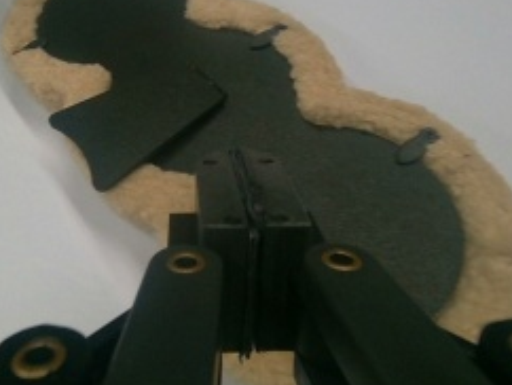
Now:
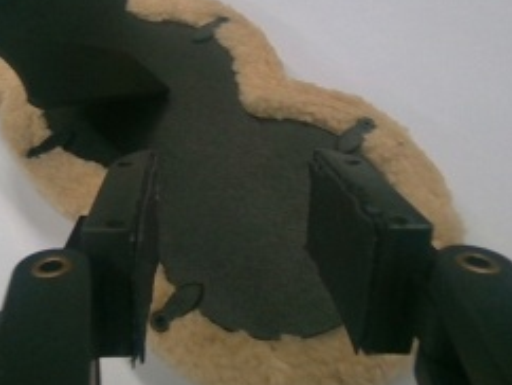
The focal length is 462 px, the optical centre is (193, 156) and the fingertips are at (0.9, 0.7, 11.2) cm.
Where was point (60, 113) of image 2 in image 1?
[120, 116]
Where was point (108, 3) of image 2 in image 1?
[168, 10]
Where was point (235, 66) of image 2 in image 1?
[294, 73]
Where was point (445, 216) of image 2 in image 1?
out of view
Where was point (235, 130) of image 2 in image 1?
[293, 137]
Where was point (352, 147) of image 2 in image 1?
[414, 157]
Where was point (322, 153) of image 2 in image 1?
[382, 163]
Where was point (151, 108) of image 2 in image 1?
[209, 115]
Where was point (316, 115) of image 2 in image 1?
[376, 124]
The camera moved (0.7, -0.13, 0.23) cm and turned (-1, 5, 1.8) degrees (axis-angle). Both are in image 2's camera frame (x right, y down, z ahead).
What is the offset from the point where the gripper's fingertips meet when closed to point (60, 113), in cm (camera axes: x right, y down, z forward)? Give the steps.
In image 1: (120, 116)
Lens distortion: small, but the point shifts too little to triangulate reliably
Depth by eye ≈ 20.2 cm
Right of the camera = (x - centre x) × depth / focal length = (60 - 193) × 20.2 / 462 = -5.8 cm
Down from the camera = (y - centre y) × depth / focal length = (113 - 156) × 20.2 / 462 = -1.9 cm
Offset = (right, down, depth) - fingertips = (-5.8, -1.9, 20.2) - (0.9, 0.7, 11.2) = (-6.7, -2.6, 9.0) cm
Is that point where the fingertips would close? no
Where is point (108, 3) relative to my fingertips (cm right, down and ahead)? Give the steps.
In image 1: (168, 10)
Lens distortion: small
Corrected for the turn = (168, 10) rotated by (1, -5, -1.8) degrees = (122, 1)
Parallax in x = 122 - 108 = 14 px
Pixels from centre = 122 - 193 = -71 px
Depth = (focal length × move right - pixels from centre × move ahead) / parallax = (462 × 0.7 - (-71) × 0.23) / 14 = (323.4 - (-16.33)) / 14 = 339.73 / 14 = 24.3 cm
Right of the camera = (x - centre x) × depth / focal length = (108 - 193) × 24.3 / 462 = -4.5 cm
Down from the camera = (y - centre y) × depth / focal length = (3 - 156) × 24.3 / 462 = -8.0 cm
Offset = (right, down, depth) - fingertips = (-4.5, -8.0, 24.3) - (0.9, 0.7, 11.2) = (-5.4, -8.7, 13.1) cm
Is that point where the fingertips would close? no
